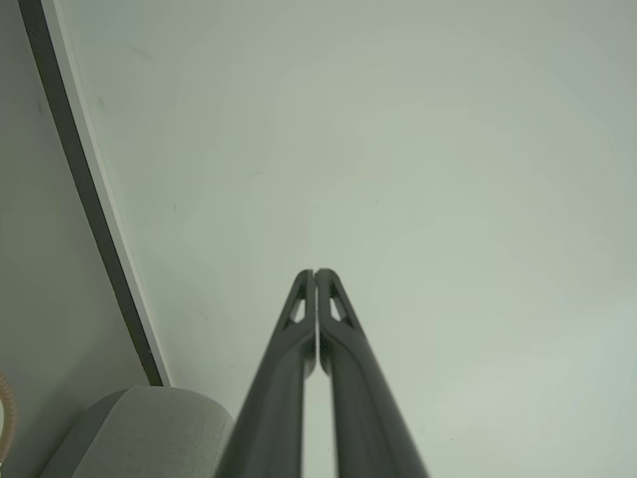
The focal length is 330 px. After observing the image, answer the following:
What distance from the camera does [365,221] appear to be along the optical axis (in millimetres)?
664

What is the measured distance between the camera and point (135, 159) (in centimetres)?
60.7

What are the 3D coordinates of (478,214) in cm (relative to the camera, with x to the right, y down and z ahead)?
(32.0, -4.9, 65.0)

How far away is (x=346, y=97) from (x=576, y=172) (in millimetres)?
449

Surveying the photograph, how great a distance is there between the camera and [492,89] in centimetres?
55.1

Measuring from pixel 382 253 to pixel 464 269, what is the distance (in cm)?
18.4

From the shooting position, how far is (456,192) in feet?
2.074

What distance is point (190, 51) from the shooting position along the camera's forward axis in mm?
527

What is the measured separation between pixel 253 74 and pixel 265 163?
15.0 cm

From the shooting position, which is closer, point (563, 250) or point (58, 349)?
point (58, 349)

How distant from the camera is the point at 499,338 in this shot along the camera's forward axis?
31.04 inches

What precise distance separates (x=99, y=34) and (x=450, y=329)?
3.027 feet

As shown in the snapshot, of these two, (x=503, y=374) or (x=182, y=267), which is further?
(x=503, y=374)

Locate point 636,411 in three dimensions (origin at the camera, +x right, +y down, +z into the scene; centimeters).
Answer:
(94.4, 50.8, 89.8)

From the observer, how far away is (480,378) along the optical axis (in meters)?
0.855

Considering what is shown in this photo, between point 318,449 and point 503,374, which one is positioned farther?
point 318,449

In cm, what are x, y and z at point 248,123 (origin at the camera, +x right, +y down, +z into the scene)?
(-12.3, -20.5, 57.8)

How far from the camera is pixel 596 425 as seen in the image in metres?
0.935

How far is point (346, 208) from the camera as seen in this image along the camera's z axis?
2.134 ft

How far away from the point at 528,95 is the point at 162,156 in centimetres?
65.6

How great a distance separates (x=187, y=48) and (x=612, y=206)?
831 mm

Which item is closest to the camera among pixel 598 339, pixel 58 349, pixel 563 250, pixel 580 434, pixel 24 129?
pixel 24 129

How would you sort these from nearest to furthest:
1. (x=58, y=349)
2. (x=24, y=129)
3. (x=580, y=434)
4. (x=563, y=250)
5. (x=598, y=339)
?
(x=24, y=129), (x=58, y=349), (x=563, y=250), (x=598, y=339), (x=580, y=434)
